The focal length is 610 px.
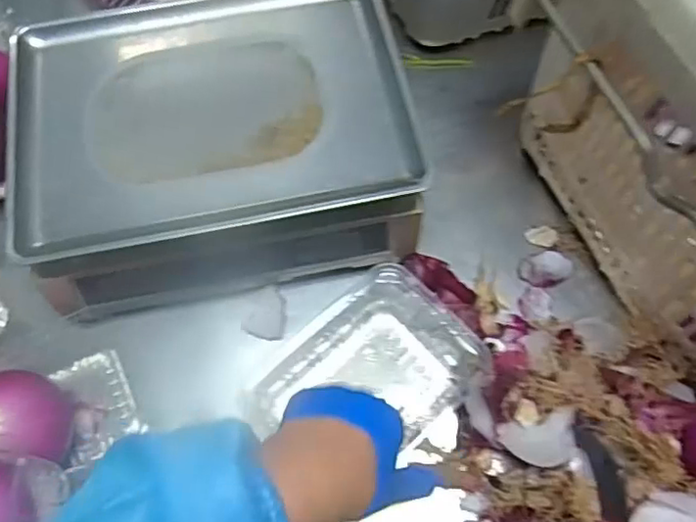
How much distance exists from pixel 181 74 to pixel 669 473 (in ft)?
1.626

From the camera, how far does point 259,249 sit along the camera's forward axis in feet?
1.850

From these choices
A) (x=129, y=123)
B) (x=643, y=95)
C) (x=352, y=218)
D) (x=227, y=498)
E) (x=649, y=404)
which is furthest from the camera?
(x=352, y=218)

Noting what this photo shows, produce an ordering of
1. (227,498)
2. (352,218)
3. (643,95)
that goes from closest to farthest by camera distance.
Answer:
(227,498) → (643,95) → (352,218)

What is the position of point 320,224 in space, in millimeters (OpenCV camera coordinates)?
(-26, -34, 566)

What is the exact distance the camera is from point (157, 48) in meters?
0.541

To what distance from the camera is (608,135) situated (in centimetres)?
48.0

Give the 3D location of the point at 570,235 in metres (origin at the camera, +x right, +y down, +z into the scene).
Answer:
(0.210, -0.025, 0.597)

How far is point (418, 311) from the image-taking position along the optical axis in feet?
1.850

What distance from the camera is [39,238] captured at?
1.542 feet

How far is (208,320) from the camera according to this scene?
22.02 inches

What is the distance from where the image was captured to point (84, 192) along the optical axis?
19.36 inches

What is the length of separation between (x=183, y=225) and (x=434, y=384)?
25.3 cm

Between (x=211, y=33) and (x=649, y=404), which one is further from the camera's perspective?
(x=211, y=33)

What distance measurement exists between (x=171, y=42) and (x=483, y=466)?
457 mm

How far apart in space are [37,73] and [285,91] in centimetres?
21.8

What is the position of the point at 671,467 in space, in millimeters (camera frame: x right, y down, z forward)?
(224, 144, 447)

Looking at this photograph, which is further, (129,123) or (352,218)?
(352,218)

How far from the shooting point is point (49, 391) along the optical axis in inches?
19.91

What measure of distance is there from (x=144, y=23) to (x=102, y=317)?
274 mm

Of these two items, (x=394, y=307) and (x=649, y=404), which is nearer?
(x=649, y=404)

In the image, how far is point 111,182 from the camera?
49.9 centimetres

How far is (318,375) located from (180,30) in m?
0.339
